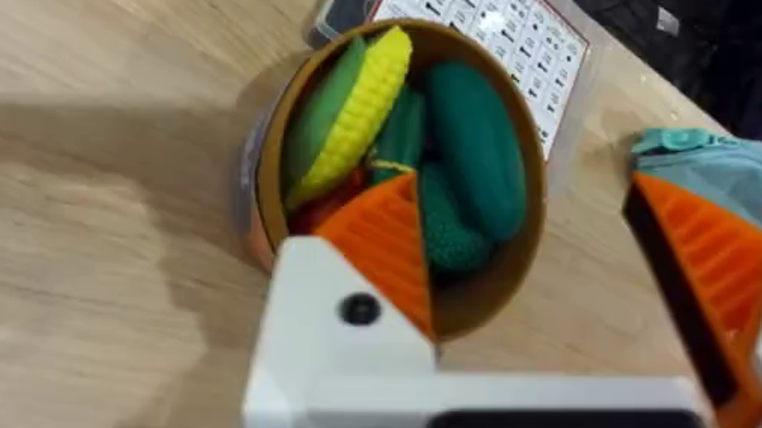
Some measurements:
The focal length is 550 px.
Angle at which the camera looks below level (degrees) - 60 degrees
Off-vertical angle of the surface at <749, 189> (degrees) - 18 degrees
